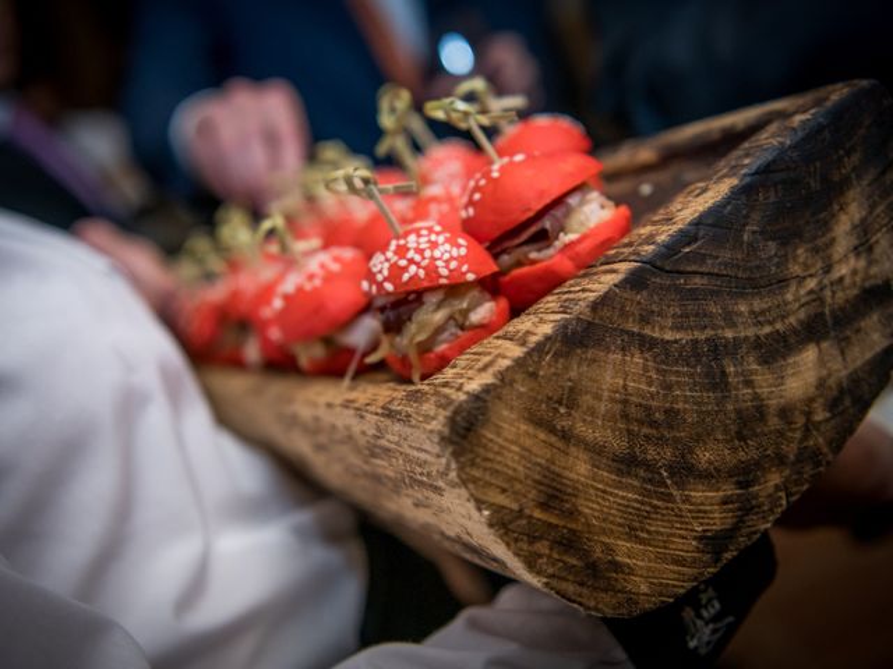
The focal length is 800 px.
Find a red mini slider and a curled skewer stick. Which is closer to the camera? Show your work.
Red mini slider: at (542, 220), depth ~ 27.0 cm
Curled skewer stick: at (395, 127), depth ~ 31.5 cm
Compare the depths: 27.0 < 31.5
Closer: red mini slider
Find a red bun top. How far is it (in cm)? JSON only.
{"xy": [521, 190], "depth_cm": 26.4}
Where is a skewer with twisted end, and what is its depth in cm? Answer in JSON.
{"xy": [369, 190], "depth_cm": 27.0}
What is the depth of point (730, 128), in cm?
31.9
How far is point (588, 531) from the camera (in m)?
0.23
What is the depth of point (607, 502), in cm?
23.1
